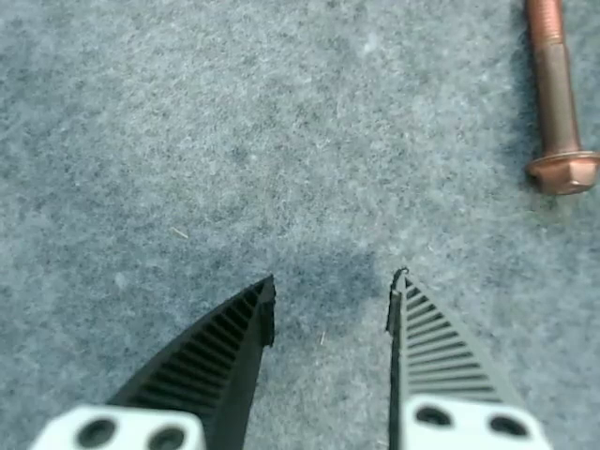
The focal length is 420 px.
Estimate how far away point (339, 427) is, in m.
0.13
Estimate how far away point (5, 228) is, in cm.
14.3
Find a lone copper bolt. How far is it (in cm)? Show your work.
Location: (555, 94)
Edge pixels: (562, 23), (563, 194)
Size in pixels = sqrt((563 - 562)**2 + (194 - 23)**2) = 171 px
Real size ~ 5.5 cm
Depth = focal length * real size / size in pixels = 420 * 5.5 / 171 = 13.5 cm
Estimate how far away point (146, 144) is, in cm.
14.2
